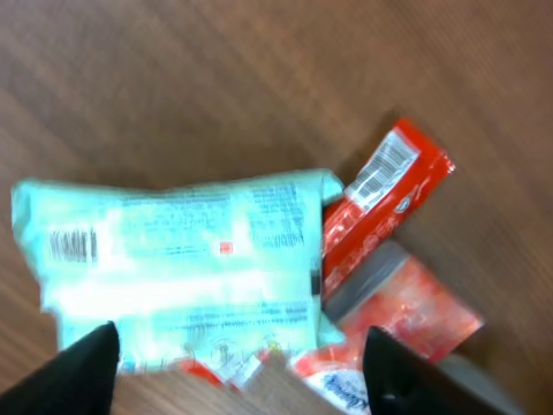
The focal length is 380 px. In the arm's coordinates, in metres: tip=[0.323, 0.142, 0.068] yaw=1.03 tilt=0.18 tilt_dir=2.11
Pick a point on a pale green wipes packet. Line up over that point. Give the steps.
Pale green wipes packet: at (187, 263)
Where the gripper would land: (230, 274)
Offset right in the picture ≈ -0.015 m
Offset up in the picture ≈ 0.004 m
Picture right, in the arm's axes = (cos(yaw), sin(yaw)) = (cos(1.03), sin(1.03)) = (0.515, 0.857)
Picture up, in the arm's axes = (-sin(yaw), cos(yaw)) = (-0.857, 0.515)
Move = offset right · picture right + offset up · picture up = -0.015 · (0.515, 0.857) + 0.004 · (-0.857, 0.515) = (-0.011, -0.011) m
New position = tip + move = (0.323, 0.142) + (-0.011, -0.011) = (0.312, 0.131) m
Length of the move = √((-0.011)² + (-0.011)²) = 0.016 m
Lined up before moving (within 0.02 m)? 0.016 < 0.02, so yes
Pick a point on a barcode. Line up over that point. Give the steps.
Barcode: at (394, 157)
Where the gripper would land: (230, 274)
Offset right in the picture ≈ 0.069 m
Offset up in the picture ≈ 0.038 m
Picture right, in the arm's axes = (cos(yaw), sin(yaw)) = (cos(1.03), sin(1.03)) = (0.515, 0.857)
Picture up, in the arm's axes = (-sin(yaw), cos(yaw)) = (-0.857, 0.515)
Move = offset right · picture right + offset up · picture up = 0.069 · (0.515, 0.857) + 0.038 · (-0.857, 0.515) = (0.003, 0.079) m
New position = tip + move = (0.323, 0.142) + (0.003, 0.079) = (0.326, 0.221) m
Length of the move = √(0.003² + 0.079²) = 0.079 m
Lined up before moving (within 0.02 m)? 0.079 ≥ 0.02, so no
